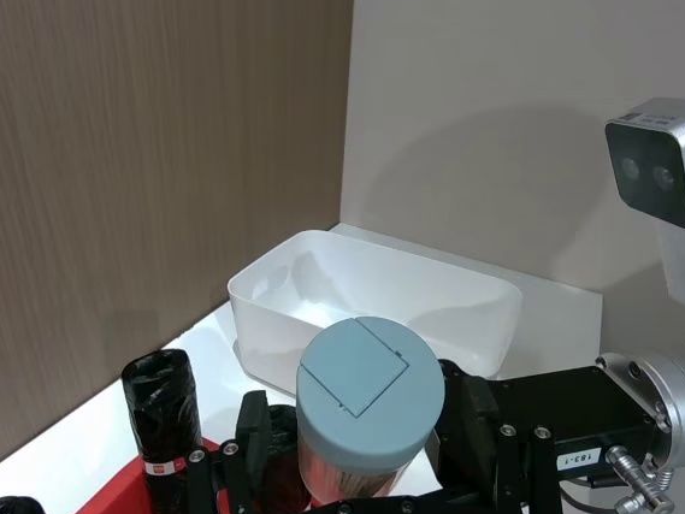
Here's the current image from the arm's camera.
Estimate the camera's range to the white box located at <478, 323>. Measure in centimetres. 59.3 cm
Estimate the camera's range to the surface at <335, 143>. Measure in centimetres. 84.4 cm
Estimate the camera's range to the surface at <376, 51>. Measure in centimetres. 78.2 cm
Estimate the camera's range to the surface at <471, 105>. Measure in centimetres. 73.7 cm
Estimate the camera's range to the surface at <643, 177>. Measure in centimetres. 18.9 cm
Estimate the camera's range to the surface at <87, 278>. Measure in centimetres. 47.1 cm
